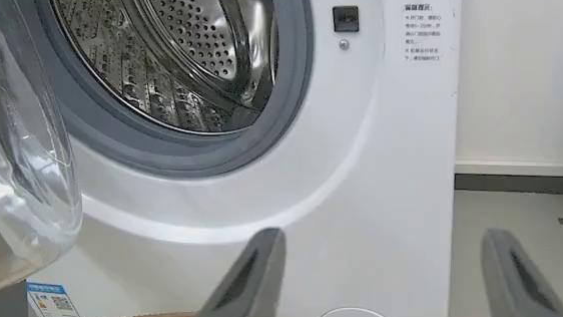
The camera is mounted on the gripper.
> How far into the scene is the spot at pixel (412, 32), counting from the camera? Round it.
The camera is 41 cm from the spot at pixel (412, 32).
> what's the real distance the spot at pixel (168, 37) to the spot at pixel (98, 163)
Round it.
It comes to 31 cm.
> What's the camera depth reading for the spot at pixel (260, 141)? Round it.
It's about 53 cm away.
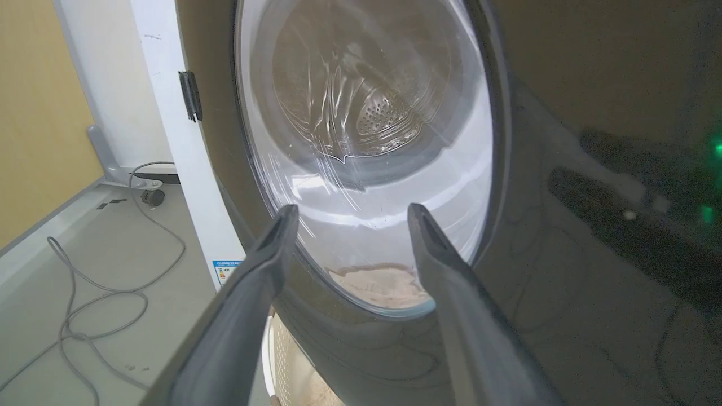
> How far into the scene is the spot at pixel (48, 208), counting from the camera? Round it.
The camera is 74 cm from the spot at pixel (48, 208).
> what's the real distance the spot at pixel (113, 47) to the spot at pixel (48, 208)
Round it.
It comes to 50 cm.
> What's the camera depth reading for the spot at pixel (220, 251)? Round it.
It's about 54 cm away.
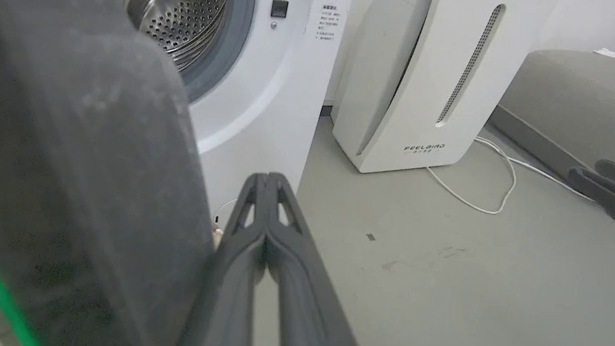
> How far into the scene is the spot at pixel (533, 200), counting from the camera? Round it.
The camera is 110 cm from the spot at pixel (533, 200).
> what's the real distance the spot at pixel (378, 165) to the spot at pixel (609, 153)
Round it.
It comes to 72 cm.
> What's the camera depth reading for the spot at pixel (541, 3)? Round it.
It's about 79 cm away.
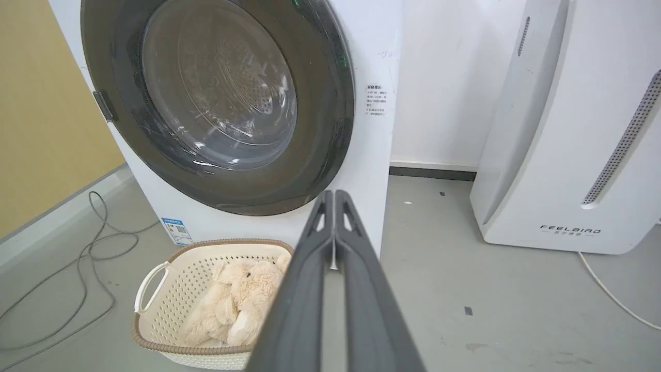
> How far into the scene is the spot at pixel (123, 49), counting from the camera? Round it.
The camera is 42 cm from the spot at pixel (123, 49).
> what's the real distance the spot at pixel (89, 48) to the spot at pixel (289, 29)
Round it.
It comes to 36 cm.
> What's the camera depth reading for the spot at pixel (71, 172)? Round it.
It's about 94 cm away.
